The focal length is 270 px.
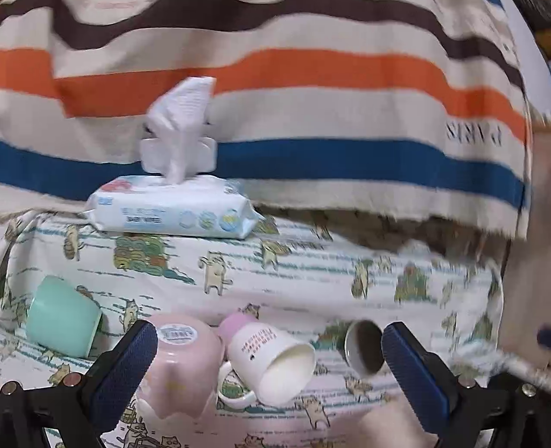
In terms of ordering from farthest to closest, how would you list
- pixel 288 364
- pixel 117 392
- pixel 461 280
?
pixel 461 280 → pixel 288 364 → pixel 117 392

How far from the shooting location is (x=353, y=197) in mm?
384

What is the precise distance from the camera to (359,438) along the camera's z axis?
0.565 ft

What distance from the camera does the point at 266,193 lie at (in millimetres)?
409

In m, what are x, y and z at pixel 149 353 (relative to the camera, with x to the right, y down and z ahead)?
(-0.054, 0.055, 0.096)

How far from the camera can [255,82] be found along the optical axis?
343mm

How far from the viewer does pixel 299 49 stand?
0.33 metres

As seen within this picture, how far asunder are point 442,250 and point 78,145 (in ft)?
2.23

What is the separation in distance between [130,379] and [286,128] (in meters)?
0.35

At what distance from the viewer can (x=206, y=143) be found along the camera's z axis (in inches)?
13.03

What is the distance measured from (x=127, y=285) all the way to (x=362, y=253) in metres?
0.33

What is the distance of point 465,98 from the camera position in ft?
1.20

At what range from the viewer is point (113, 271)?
0.29 metres

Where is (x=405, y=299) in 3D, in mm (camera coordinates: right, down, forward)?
(205, 114, 368)

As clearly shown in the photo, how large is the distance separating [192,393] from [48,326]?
0.659 ft

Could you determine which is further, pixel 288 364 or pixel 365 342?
pixel 365 342

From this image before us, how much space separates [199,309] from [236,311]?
0.05 meters

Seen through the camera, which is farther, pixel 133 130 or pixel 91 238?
pixel 133 130

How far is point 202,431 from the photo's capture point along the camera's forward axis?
18.1 centimetres

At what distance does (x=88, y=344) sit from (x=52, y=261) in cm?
12.9

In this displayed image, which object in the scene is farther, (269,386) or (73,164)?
(73,164)

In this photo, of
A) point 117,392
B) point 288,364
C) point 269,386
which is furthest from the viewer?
point 288,364

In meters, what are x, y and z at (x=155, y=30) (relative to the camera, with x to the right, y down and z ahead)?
(-0.153, -0.260, 0.256)
